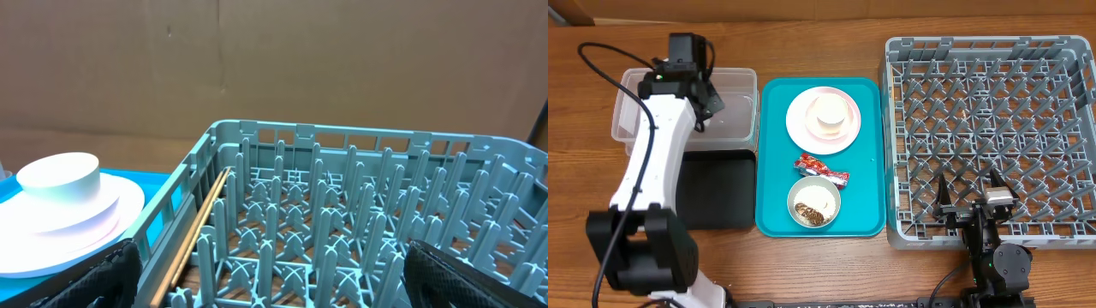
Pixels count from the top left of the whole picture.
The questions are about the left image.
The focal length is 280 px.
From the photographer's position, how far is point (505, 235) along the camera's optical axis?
1.122ft

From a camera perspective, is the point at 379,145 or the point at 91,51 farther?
the point at 91,51

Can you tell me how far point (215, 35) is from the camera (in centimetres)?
53.8

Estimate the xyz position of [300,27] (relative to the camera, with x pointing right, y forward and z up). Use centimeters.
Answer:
(5.4, 52.0, 23.6)

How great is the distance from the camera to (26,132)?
64.1cm

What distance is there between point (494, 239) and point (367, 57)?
373 millimetres

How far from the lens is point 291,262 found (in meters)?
0.315

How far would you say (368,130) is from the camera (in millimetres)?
438

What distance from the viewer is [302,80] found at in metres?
0.561

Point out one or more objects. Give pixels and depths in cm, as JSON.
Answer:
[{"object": "plate", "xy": [51, 231], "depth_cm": 28.3}]

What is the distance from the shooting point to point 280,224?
36.3cm

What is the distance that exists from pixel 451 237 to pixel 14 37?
2.811ft

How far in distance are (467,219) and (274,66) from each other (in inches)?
16.26

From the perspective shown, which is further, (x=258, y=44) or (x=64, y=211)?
(x=258, y=44)

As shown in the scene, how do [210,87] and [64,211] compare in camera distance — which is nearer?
[64,211]

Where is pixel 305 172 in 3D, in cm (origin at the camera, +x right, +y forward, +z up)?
(5.8, 47.0, -3.3)

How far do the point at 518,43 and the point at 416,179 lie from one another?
33.8cm

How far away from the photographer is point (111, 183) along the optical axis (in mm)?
374
